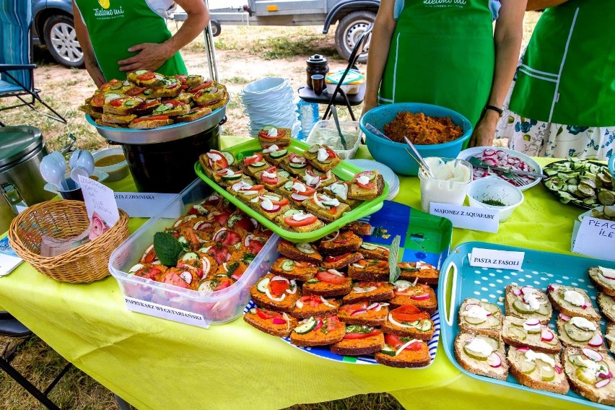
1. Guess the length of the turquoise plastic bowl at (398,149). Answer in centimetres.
I make the turquoise plastic bowl at (398,149) about 28.2 cm.
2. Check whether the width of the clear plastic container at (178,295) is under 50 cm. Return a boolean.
true
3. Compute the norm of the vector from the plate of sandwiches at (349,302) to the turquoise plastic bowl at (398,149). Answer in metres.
Roughly 0.479 m in a straight line.
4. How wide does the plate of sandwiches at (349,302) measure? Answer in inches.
13.9 in or so.
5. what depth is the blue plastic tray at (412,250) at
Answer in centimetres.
That's 107.2 cm.
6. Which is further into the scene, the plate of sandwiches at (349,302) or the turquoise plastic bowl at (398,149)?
the turquoise plastic bowl
